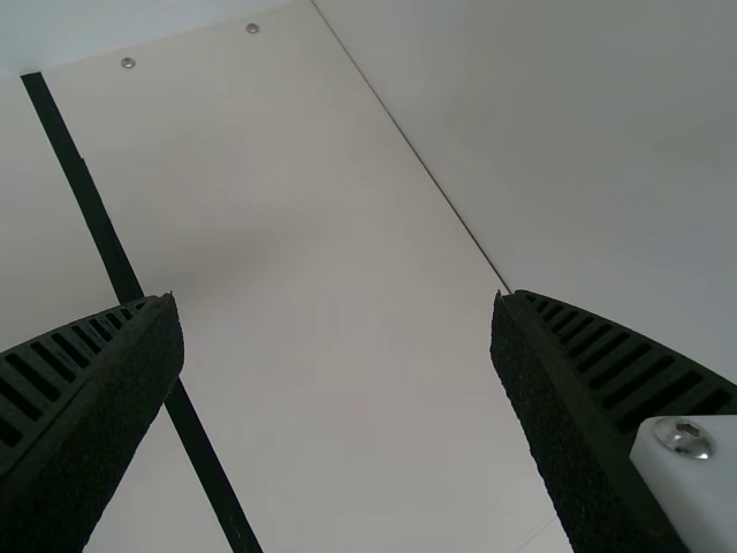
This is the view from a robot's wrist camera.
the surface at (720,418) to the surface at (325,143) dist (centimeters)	45.3
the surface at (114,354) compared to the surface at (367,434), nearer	surface at (114,354)
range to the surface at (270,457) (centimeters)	36.2
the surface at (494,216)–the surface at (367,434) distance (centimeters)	22.8
